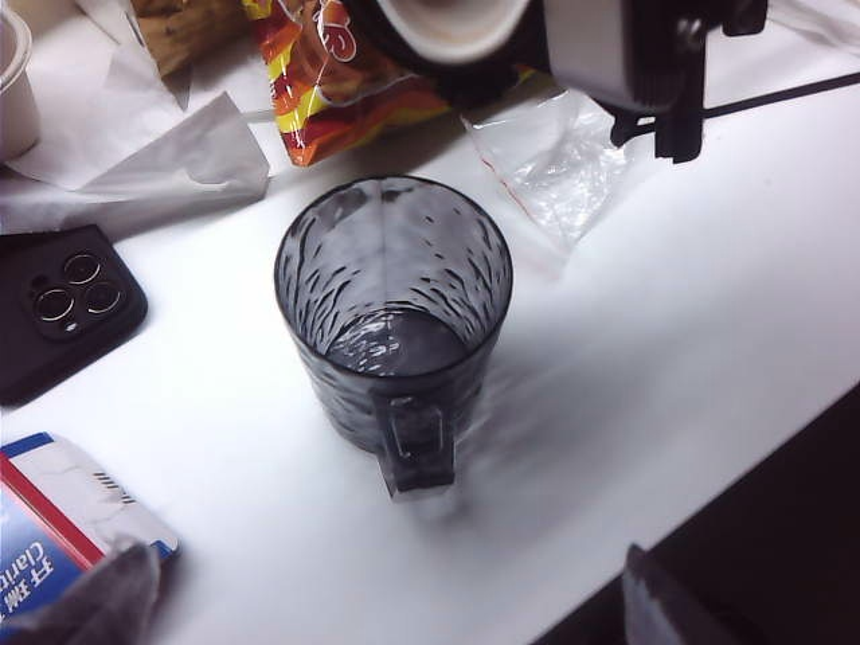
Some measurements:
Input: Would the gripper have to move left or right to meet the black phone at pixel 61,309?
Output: Looks like left.
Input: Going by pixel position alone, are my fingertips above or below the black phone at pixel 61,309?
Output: In the frame, the fingertips are below the black phone at pixel 61,309.
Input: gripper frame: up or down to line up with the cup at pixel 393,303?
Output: You'd move down.
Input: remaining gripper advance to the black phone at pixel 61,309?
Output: 17.8 cm or so.
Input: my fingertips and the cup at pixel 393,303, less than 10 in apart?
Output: Yes
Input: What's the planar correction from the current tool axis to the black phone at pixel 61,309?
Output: Shift 16.3 cm left and 4.8 cm down.
